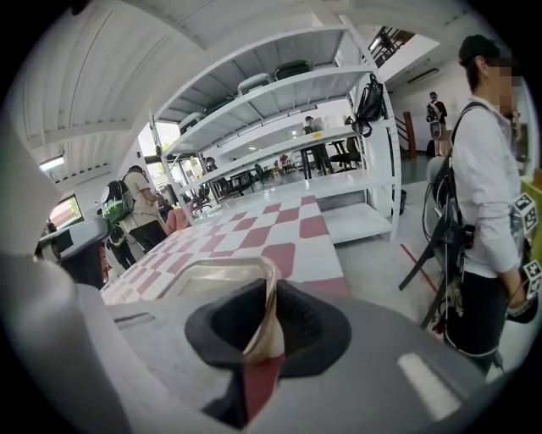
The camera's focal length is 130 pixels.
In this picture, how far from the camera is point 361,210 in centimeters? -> 129.8
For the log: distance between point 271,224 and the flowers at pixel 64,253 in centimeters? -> not visible
